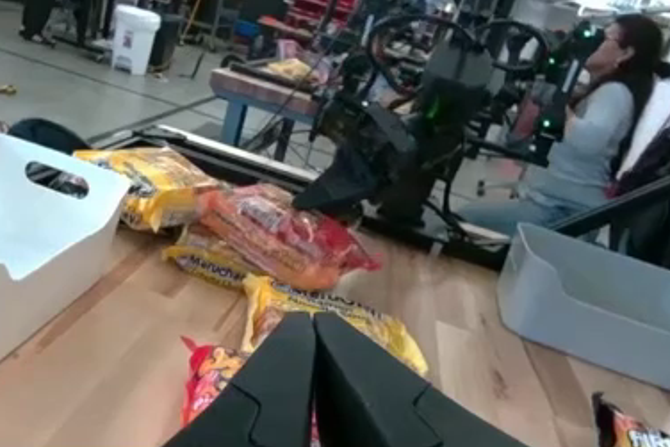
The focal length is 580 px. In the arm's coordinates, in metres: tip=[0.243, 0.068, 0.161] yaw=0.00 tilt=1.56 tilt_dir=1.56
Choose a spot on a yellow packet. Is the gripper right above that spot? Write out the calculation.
Yellow packet: pixel (168, 180)
Where the gripper would land: below the picture
Error right in the picture ~ -0.077 m
Error up in the picture ~ 0.428 m
Picture right, in the arm's axes = (cos(yaw), sin(yaw)) = (cos(0.00), sin(0.00)) = (1.000, 0.000)
Picture up, in the arm's axes = (-sin(yaw), cos(yaw)) = (0.000, 1.000)
Move = error right * picture right + error up * picture up = -0.077 * (1.000, 0.000) + 0.428 * (0.000, 1.000) = (-0.077, 0.428) m
New position = tip + move = (0.243, 0.068) + (-0.077, 0.428) = (0.166, 0.496) m
Distance to move = sqrt((-0.077)**2 + 0.428**2) = 0.435 m
Lined up (within 0.02 m)? 0.435 >= 0.02, so no
